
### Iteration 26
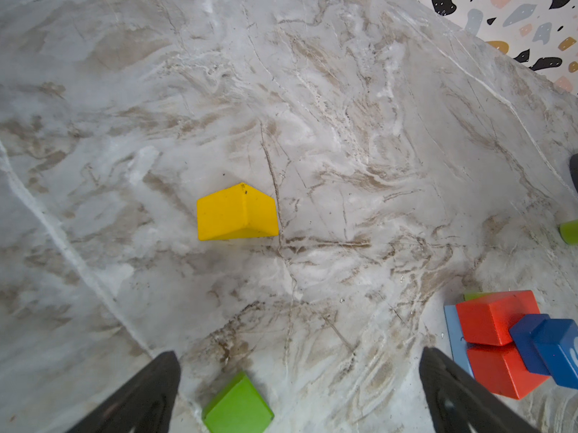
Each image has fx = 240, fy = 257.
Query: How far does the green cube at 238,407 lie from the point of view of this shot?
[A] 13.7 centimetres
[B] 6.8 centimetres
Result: A
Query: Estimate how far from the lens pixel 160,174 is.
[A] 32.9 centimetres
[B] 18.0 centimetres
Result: B
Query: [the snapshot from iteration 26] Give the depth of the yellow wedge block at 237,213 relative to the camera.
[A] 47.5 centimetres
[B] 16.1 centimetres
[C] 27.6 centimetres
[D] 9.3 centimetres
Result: B
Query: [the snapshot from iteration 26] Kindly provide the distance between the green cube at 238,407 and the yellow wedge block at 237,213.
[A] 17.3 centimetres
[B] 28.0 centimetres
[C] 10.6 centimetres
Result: C

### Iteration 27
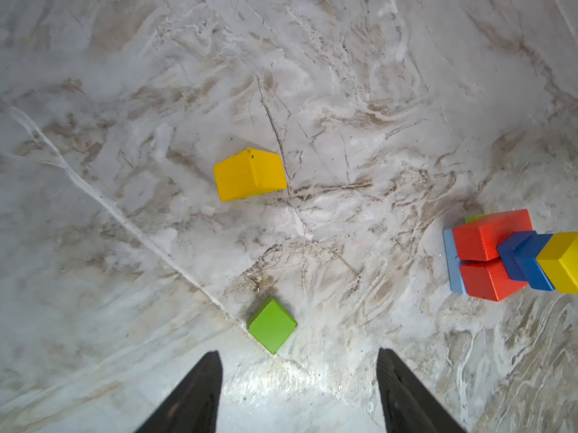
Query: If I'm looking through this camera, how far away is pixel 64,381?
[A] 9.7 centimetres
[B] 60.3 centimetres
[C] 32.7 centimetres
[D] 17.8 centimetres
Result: D

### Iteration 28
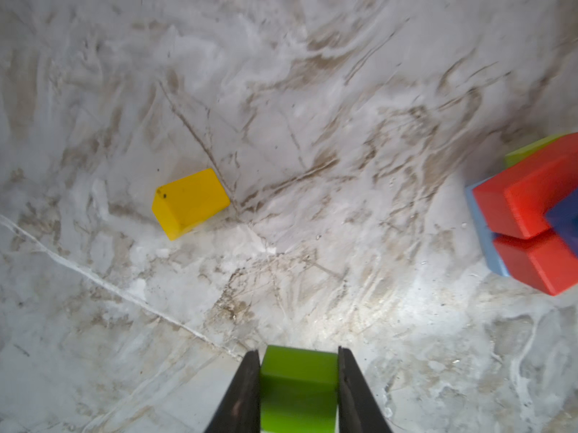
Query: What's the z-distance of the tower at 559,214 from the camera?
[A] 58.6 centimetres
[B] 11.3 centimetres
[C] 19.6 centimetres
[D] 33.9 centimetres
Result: B
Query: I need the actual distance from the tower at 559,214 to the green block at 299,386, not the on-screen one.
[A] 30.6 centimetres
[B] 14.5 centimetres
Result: B
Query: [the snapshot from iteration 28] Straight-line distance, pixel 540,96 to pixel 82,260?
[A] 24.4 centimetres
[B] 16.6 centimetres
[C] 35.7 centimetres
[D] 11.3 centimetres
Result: C
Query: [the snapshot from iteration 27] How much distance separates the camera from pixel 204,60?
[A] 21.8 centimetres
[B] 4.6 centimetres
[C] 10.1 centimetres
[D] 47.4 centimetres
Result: A

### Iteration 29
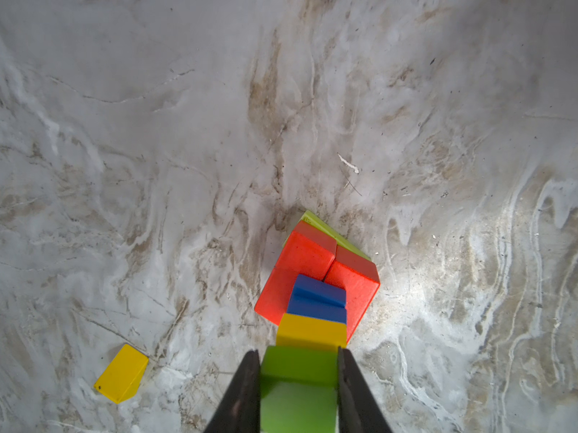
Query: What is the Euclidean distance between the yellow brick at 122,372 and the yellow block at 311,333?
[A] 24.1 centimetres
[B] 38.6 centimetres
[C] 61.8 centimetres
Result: A

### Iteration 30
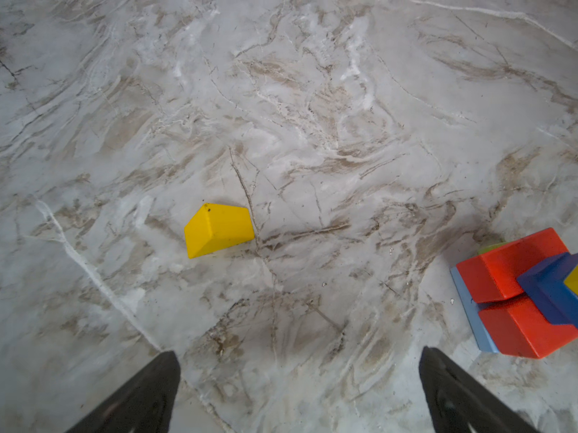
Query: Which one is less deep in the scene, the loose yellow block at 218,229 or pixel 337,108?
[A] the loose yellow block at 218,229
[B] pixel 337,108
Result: A
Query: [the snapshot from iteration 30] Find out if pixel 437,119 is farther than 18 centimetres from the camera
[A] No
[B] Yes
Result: B
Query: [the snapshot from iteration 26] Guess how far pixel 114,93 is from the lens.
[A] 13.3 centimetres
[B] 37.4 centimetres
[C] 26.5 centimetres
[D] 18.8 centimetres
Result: D
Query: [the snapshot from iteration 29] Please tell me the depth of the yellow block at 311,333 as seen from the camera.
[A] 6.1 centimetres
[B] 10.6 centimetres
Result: B
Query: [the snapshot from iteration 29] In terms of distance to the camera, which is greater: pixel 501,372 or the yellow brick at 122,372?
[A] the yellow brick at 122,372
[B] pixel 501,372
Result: A
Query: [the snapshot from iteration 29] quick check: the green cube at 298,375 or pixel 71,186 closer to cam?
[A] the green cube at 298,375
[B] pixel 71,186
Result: A
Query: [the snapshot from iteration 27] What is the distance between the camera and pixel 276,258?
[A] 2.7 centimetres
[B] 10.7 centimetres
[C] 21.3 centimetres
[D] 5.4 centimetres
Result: C
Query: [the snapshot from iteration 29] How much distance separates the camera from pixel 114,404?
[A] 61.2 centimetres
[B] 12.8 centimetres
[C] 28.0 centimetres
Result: C
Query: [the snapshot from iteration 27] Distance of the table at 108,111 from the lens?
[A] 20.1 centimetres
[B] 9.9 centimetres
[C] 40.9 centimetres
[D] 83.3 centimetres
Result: A
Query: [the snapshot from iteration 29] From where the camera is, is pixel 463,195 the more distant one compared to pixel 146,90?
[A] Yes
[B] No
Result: B
